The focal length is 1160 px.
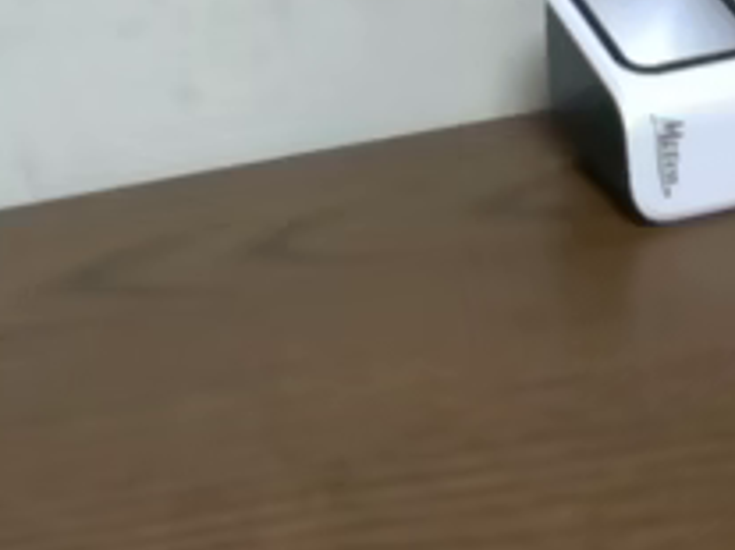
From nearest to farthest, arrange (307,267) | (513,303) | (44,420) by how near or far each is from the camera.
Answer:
(44,420) → (513,303) → (307,267)

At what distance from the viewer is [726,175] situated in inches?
20.31

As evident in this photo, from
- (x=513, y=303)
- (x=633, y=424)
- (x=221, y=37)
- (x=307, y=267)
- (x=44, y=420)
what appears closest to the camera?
(x=633, y=424)

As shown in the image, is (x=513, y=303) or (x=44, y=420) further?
(x=513, y=303)

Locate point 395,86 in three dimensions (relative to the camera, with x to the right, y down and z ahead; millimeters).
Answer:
(15, -103, 636)

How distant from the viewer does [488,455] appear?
399 millimetres

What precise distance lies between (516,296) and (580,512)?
0.137 m

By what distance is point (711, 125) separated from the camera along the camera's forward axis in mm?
504

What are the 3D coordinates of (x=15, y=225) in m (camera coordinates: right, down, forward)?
(-0.185, -0.026, 0.606)

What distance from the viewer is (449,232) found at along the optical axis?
0.543m

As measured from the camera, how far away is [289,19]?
60.7 cm

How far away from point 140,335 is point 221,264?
0.063m

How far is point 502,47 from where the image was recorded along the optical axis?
63.7 centimetres

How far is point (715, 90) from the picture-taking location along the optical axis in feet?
1.647

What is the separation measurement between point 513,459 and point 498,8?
311mm

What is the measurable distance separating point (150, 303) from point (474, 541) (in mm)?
215

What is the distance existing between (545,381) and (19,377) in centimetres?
21.6

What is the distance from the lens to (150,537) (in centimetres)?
38.2

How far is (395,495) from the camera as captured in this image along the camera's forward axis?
1.267ft

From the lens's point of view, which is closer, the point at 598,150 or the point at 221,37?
the point at 598,150

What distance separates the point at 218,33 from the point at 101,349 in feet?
0.649

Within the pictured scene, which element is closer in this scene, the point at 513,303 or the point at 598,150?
the point at 513,303

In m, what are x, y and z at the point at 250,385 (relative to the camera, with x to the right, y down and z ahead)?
(-0.046, 0.043, 0.453)
